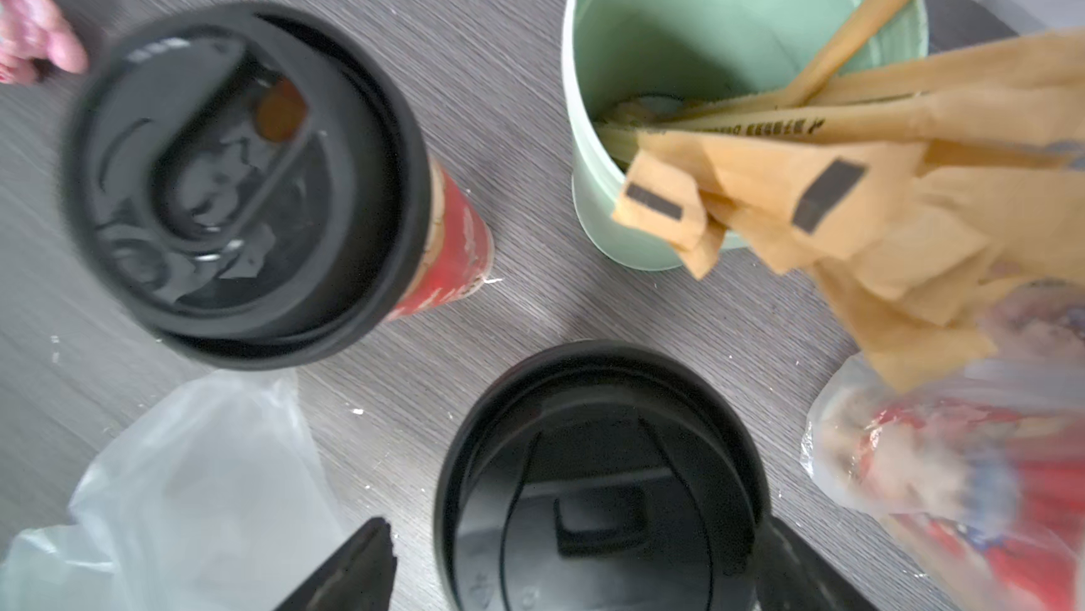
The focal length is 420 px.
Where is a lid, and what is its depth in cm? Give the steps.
Location: (600, 498)
Edge pixels: (436, 506), (765, 506)
Size in pixels = 765 - 436 = 329 px
Actual size ≈ 8.3 cm
Depth = focal length * actual size / size in pixels = 420 * 8.3 / 329 = 10.6 cm
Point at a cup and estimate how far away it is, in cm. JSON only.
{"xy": [270, 218], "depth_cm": 10.0}
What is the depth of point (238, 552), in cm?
27.8
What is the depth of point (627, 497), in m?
0.098
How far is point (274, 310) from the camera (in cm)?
9.9
